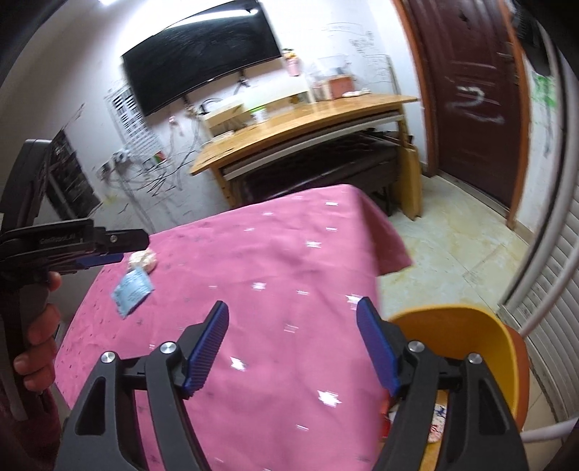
<question>Which one's nearer, the spot at pixel <392, 112> or the spot at pixel <136, 332>? Use a full sentence.</question>
<answer>Comparing the spot at pixel <392, 112> and the spot at pixel <136, 332>, the smaller distance from the camera belongs to the spot at pixel <136, 332>.</answer>
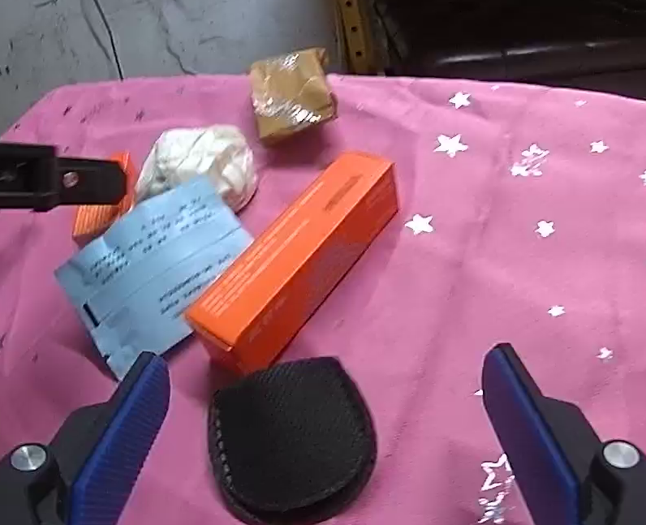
<question>Which one's nearer, the spot at pixel <489, 161> or the spot at pixel <577, 314>? Use a full sentence.</question>
<answer>Comparing the spot at pixel <489, 161> and the spot at pixel <577, 314>, the smaller distance from the camera belongs to the spot at pixel <577, 314>.</answer>
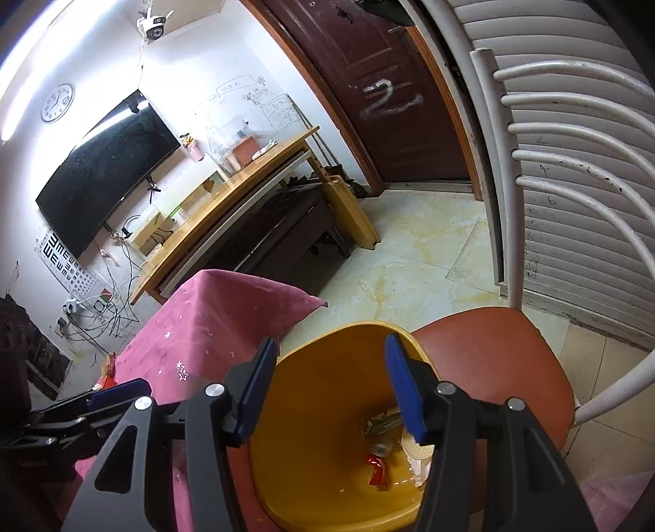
<question>Which one's nearer, the spot at pixel <286, 157> or the spot at pixel <413, 116>? Use a full sentence.</question>
<answer>Comparing the spot at pixel <286, 157> and the spot at pixel <413, 116>, the smaller distance from the camera belongs to the spot at pixel <286, 157>.</answer>
